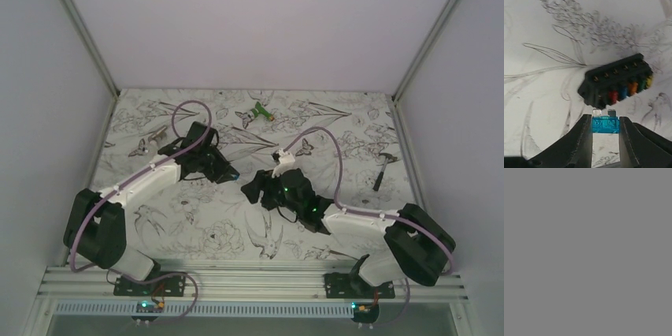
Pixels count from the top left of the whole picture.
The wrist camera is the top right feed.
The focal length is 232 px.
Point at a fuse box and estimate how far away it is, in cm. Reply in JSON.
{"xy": [609, 76], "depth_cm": 29.0}
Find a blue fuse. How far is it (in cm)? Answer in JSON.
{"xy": [606, 125], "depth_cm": 13.1}
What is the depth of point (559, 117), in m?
0.304
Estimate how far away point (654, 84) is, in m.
0.408
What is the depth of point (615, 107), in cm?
37.4
